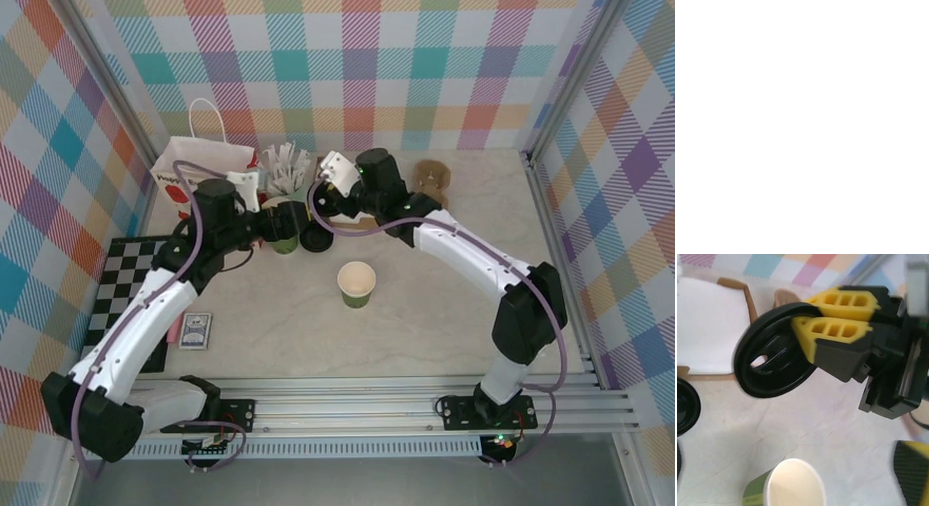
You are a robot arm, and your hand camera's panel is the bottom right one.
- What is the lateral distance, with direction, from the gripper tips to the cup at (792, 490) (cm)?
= right 1.0
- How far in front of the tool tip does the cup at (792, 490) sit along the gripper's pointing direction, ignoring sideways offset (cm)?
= 16.8
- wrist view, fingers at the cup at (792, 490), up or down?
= down
